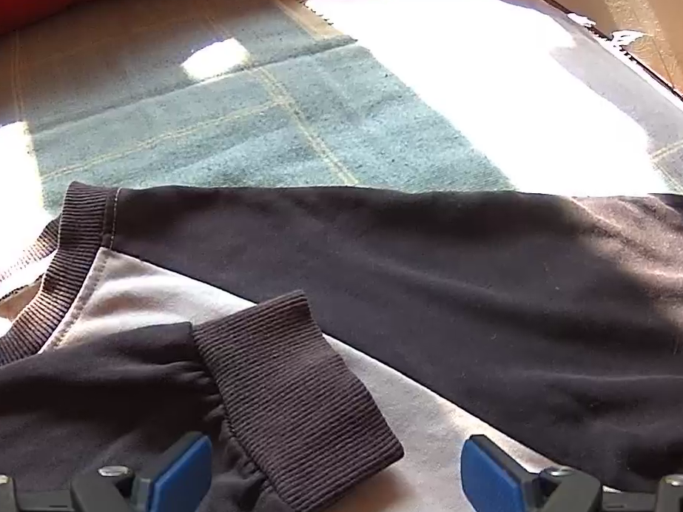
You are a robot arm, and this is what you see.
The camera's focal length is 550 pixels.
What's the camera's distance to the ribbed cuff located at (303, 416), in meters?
0.19 meters

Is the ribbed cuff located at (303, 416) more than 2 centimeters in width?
yes

